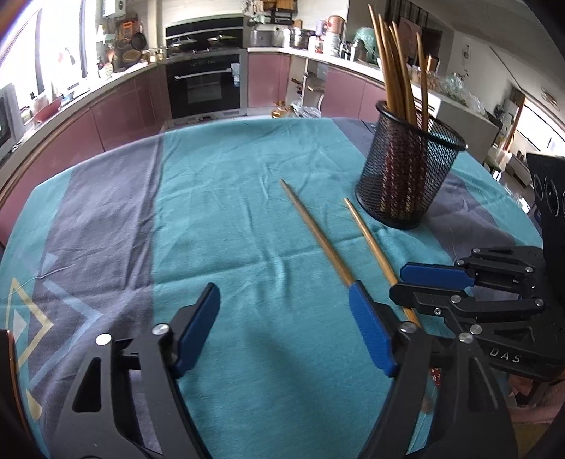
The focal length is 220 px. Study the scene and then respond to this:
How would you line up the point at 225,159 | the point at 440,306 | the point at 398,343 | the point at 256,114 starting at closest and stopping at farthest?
the point at 398,343
the point at 440,306
the point at 225,159
the point at 256,114

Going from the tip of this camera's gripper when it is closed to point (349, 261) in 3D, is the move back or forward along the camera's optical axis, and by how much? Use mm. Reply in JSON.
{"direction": "forward", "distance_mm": 28}

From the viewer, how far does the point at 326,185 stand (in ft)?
0.709

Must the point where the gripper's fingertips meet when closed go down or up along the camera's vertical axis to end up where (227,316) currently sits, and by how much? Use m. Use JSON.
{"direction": "down", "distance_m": 0.020}

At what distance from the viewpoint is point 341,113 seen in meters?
1.044

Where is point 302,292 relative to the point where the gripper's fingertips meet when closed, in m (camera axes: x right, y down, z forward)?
(0.012, 0.008, 0.009)

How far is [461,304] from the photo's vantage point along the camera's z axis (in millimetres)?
85

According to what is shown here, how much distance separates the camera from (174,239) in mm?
157

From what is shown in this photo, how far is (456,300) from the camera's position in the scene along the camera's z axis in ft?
0.294

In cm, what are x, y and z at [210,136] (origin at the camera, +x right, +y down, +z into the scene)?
(-9.9, -12.3, 25.9)

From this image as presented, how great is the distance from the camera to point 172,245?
0.153 metres

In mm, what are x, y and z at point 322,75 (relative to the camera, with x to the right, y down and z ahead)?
(257, -1037, 1198)

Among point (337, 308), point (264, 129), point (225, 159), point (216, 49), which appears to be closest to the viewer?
point (337, 308)

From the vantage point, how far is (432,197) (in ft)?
0.539

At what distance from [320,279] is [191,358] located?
0.102 metres

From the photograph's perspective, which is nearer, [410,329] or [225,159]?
[410,329]

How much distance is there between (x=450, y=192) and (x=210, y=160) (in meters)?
0.320

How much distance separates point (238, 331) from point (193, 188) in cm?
14.4

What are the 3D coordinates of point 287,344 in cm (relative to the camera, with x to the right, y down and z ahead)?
(0.2, 6.9, 11.5)

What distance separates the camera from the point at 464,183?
10.21 inches

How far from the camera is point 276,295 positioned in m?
0.137

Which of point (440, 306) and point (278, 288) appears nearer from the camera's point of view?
point (440, 306)

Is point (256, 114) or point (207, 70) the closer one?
point (207, 70)

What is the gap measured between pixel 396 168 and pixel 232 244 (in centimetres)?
14.3

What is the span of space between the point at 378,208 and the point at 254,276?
12.4cm

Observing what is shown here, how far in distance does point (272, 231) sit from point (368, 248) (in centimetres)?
7.9

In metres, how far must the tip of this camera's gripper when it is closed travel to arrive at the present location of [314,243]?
0.049
